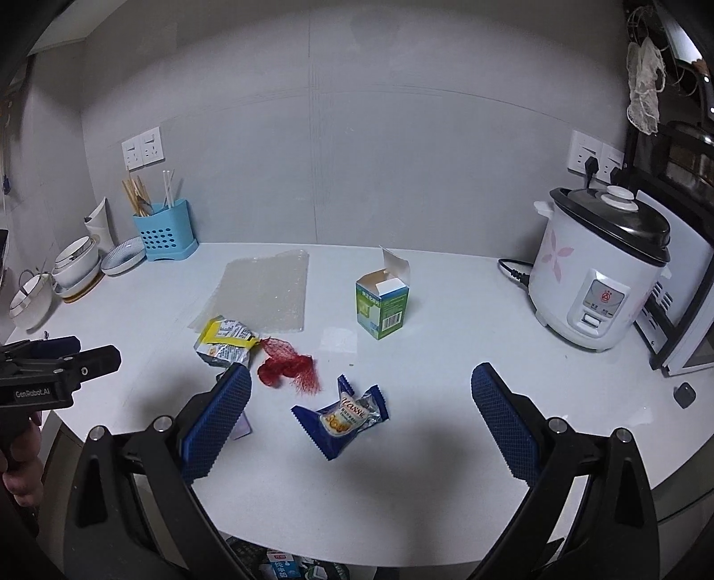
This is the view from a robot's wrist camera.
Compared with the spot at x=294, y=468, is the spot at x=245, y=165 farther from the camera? Yes.
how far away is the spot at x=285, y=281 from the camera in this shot I'd estimate 488 mm.
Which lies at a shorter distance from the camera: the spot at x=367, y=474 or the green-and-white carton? That's the spot at x=367, y=474.
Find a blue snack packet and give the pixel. x=344, y=417
